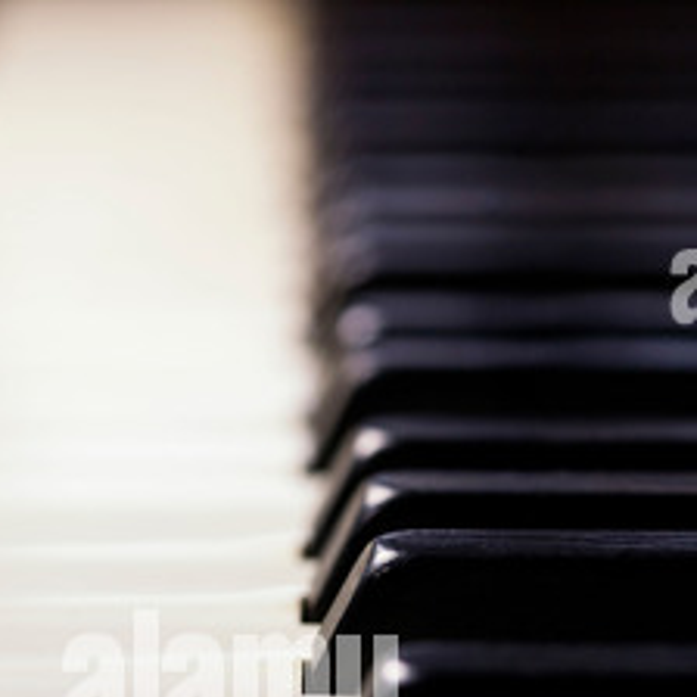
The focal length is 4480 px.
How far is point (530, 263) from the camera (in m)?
0.457
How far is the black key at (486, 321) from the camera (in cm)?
44.0
